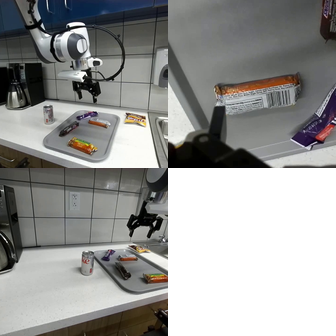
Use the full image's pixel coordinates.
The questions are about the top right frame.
**How far is the spot at (269, 55) from me, looking through this camera?
[A] 210 millimetres
[B] 137 millimetres
[C] 323 millimetres
[D] 497 millimetres**
C

**From the camera, how far is the spot at (288, 154)?
[A] 188 millimetres
[B] 410 millimetres**
B

**What's the spatial distance between the orange-and-silver wrapped bar at (260, 94) and the purple protein bar at (334, 109)?
[A] 240 millimetres
[B] 510 millimetres
[C] 113 millimetres**
C

**Is the spot at (332, 32) set back farther from the camera than the purple protein bar at (334, 109)?
[A] Yes
[B] No**
B

**Less than 200 millimetres from the camera: is that where the orange-and-silver wrapped bar at (260, 94) is?
[A] Yes
[B] No**
B

**what depth is the spot at (280, 73) at
[A] 679 millimetres
[B] 480 millimetres
[C] 340 millimetres
[D] 240 millimetres**
C

